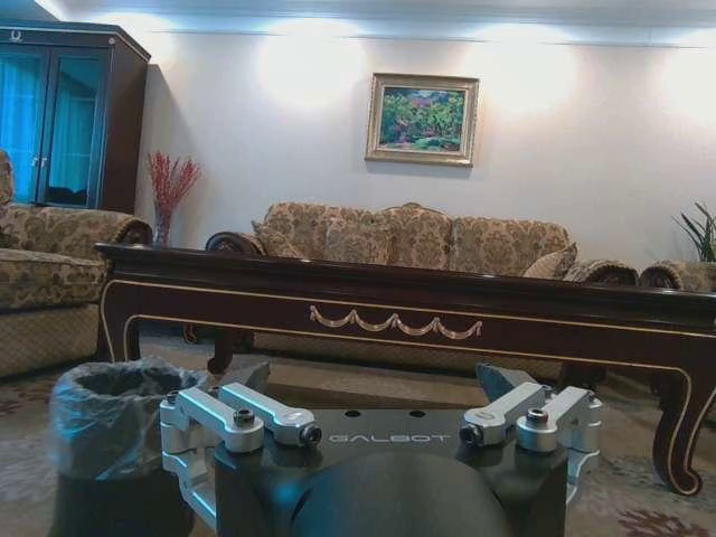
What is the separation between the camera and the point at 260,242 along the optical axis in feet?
8.38

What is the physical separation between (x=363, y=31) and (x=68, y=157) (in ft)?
7.86

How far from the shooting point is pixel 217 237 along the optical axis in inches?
95.29

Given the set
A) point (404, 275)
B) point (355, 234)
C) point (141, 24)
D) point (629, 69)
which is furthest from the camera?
point (141, 24)

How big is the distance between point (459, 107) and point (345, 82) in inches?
35.02

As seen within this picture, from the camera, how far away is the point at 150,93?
3515 millimetres

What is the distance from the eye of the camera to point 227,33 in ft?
11.37

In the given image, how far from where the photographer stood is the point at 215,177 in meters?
3.44

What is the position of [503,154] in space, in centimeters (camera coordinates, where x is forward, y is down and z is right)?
(322.0, -84.8, 112.9)

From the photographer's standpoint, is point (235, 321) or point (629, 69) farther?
point (629, 69)

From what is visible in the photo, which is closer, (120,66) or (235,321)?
(235,321)

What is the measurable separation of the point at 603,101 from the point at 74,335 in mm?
3590

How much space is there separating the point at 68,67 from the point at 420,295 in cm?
337.4

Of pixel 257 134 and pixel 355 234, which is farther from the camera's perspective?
pixel 257 134

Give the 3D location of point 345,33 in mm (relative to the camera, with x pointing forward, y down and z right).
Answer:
(3369, -1830, -43)

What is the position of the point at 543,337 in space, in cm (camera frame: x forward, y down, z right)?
(113.6, 17.6, 50.1)

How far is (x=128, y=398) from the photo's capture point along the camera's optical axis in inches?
26.19

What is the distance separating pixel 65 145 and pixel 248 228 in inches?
57.67

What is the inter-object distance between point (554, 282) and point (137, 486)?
39.55 inches

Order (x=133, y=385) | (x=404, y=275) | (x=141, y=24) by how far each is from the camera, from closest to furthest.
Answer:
(x=133, y=385)
(x=404, y=275)
(x=141, y=24)

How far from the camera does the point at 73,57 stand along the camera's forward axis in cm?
315.9

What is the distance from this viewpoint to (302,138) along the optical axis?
338.1 centimetres

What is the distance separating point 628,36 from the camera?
124.41 inches
